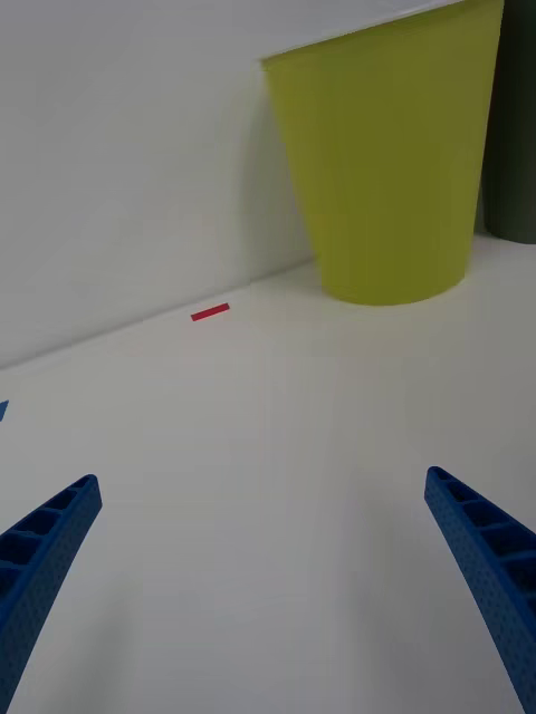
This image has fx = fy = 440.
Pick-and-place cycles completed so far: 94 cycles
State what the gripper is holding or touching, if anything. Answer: The gripper is not holding anything.
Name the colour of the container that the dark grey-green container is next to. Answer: Yellow-green
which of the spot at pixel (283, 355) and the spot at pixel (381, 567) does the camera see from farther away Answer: The spot at pixel (283, 355) is further away.
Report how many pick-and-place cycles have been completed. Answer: 94 cycles
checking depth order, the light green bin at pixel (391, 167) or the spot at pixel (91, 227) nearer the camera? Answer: It's the light green bin at pixel (391, 167).
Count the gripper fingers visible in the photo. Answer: There are two gripper fingers visible.
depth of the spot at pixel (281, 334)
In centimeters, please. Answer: Its depth is about 43.6cm.
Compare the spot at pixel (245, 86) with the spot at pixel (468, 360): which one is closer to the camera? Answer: That would be the spot at pixel (468, 360).
